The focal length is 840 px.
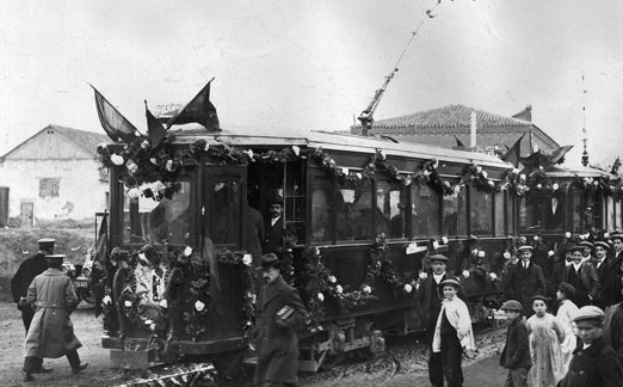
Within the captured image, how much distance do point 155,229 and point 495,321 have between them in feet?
30.7

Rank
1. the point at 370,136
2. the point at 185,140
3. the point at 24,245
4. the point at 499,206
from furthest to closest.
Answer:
the point at 24,245 > the point at 499,206 > the point at 370,136 > the point at 185,140

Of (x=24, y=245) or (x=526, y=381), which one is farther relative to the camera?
(x=24, y=245)

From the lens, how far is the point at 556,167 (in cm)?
2122

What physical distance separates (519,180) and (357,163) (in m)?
6.70

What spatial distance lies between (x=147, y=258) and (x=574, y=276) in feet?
21.1

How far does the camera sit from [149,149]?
10868 mm

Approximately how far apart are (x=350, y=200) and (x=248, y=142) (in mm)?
2115

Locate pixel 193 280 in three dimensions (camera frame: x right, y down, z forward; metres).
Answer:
(-1.47, 1.08, 10.58)

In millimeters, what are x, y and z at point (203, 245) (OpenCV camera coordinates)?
(-1362, 656, 10703)

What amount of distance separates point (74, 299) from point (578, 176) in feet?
44.5

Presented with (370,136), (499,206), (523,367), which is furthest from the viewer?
(499,206)

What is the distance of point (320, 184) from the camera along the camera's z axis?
12.0m

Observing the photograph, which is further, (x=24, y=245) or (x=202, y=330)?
(x=24, y=245)

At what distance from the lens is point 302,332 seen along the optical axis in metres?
11.7

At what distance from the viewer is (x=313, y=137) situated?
11875 mm

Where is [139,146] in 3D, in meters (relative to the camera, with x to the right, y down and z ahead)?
(-2.20, -0.60, 10.88)

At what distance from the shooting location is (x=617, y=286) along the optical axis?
40.8 feet

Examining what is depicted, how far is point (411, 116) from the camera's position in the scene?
5253 centimetres

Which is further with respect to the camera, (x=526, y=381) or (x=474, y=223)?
(x=474, y=223)

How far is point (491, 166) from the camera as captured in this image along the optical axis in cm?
1705

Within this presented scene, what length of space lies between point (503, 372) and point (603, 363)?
250 inches

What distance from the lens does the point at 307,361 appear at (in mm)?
11965
